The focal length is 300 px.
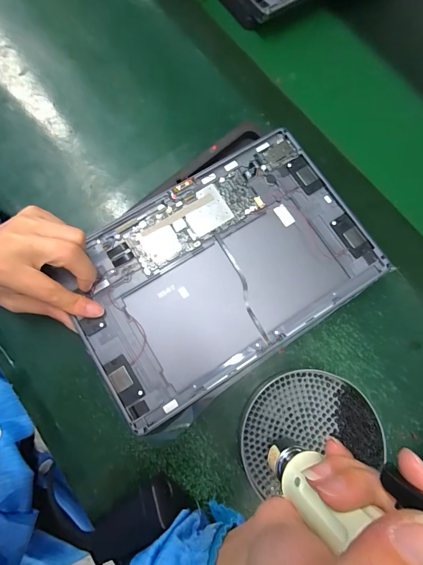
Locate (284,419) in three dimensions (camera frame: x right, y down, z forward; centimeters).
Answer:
(6.2, 11.6, 25.6)

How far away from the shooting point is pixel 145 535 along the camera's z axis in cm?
19.5

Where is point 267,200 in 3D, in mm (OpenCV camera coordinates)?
(52, -76, 278)

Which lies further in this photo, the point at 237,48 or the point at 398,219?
the point at 237,48

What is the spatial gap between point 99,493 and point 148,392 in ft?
0.314

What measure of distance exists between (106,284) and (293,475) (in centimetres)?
19.8

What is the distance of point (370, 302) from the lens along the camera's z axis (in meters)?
0.284

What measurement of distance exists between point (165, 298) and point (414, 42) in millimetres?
450

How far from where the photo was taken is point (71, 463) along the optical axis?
25.6cm

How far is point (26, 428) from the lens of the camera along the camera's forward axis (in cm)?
32.7

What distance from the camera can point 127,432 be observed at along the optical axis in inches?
10.18

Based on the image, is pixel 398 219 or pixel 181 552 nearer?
pixel 181 552

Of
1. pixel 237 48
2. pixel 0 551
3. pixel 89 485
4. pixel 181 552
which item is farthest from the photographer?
pixel 237 48

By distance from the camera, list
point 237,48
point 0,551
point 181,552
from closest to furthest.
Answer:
point 181,552 < point 0,551 < point 237,48

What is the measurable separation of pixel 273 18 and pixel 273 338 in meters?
0.366

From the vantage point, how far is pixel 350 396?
25.7cm

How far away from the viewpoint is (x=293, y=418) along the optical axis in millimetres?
256

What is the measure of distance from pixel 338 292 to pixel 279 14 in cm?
33.4

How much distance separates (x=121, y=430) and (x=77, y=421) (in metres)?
0.040

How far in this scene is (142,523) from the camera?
0.661ft

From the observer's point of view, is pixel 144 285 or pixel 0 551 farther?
pixel 0 551

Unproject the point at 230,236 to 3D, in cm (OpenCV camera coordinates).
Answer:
(1.7, -4.1, 27.2)

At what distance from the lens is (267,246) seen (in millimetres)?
273
